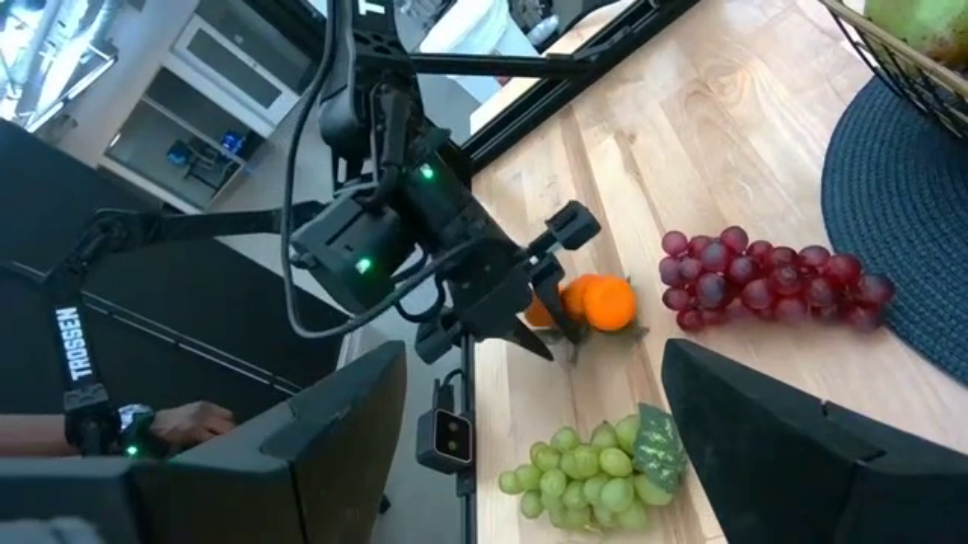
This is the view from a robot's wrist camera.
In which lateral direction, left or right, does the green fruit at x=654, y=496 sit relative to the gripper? Right
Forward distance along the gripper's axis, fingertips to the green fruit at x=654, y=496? 13.0 centimeters
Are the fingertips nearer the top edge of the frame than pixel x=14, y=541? Yes
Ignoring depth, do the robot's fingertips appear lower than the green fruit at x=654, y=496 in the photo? No
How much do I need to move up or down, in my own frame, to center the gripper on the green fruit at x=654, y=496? 17.1 centimeters down
